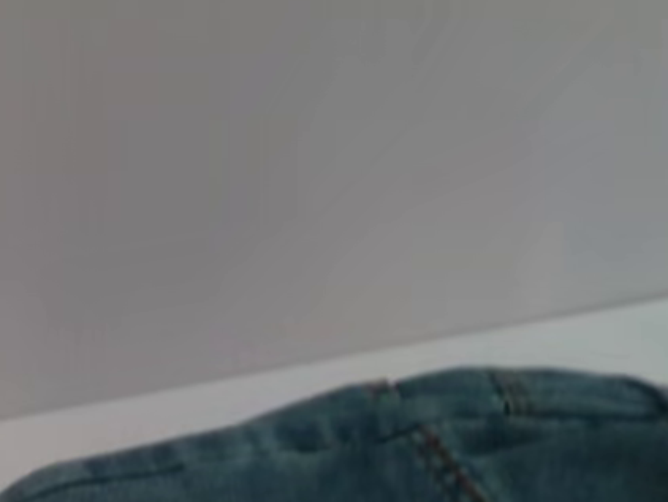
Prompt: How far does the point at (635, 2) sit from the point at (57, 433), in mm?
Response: 388

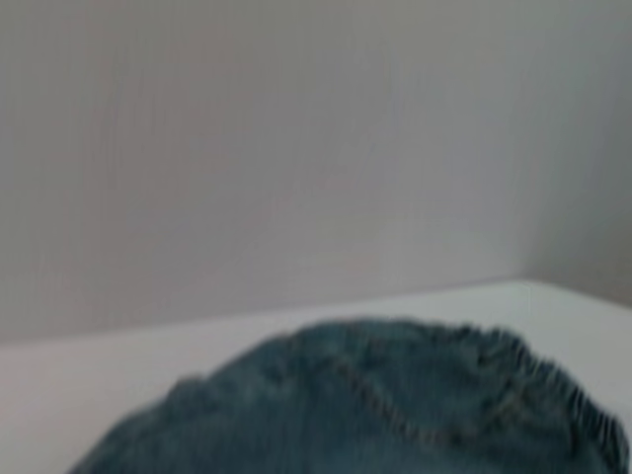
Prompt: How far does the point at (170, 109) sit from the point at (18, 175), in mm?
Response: 112

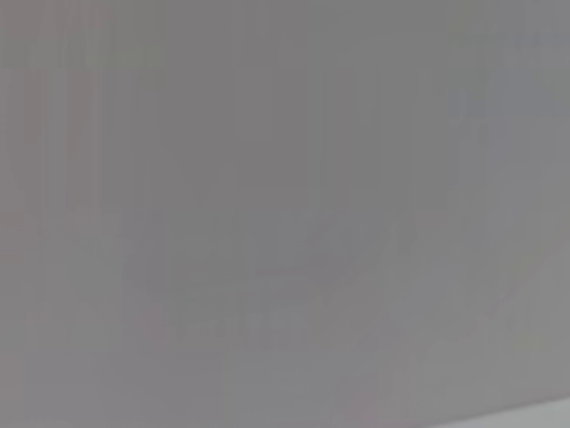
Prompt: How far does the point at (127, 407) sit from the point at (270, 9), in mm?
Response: 121

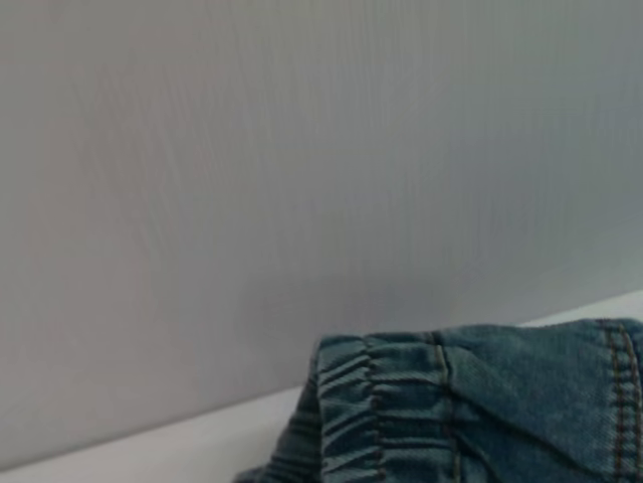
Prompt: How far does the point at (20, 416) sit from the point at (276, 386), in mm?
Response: 114

